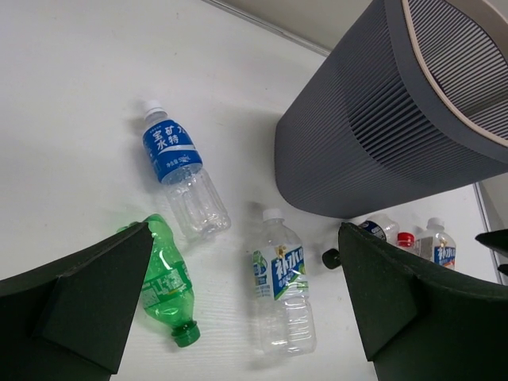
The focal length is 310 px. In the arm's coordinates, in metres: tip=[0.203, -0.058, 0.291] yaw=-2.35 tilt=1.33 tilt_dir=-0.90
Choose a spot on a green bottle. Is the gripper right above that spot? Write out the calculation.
Green bottle: pixel (167, 291)
Spot straight below the gripper: (161, 286)
Offset right in the image ≈ 0.007 m
Offset up in the image ≈ -0.004 m
Image right, in the arm's axes = (cos(yaw), sin(yaw)) = (cos(-2.35), sin(-2.35)) = (-0.703, -0.711)
Image up, in the arm's axes = (-sin(yaw), cos(yaw)) = (0.711, -0.703)
Move = offset right * image right + offset up * image up = 0.007 * (-0.703, -0.711) + (-0.004) * (0.711, -0.703) = (-0.008, -0.002) m
New position = tip + move = (0.203, -0.058) + (-0.008, -0.002) = (0.195, -0.060) m
Distance to move = sqrt((-0.008)^2 + (-0.002)^2) = 0.008 m
Lined up (within 0.02 m)? 0.008 < 0.02, so yes
